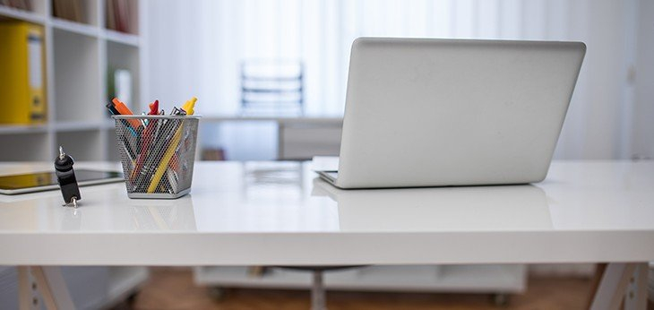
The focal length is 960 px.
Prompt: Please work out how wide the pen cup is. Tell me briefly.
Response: The width of the pen cup is 0.09m.

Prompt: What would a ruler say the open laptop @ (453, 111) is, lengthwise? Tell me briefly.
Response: Measured end to end, the open laptop @ (453, 111) is approximately 0.31m.

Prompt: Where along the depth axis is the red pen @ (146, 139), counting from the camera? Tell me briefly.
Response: Measured from the camera, the red pen @ (146, 139) is 1.21m away.

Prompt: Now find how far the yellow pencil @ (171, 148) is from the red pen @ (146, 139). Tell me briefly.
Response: The distance of the red pen @ (146, 139) from the yellow pencil @ (171, 148) is about 0.03m.

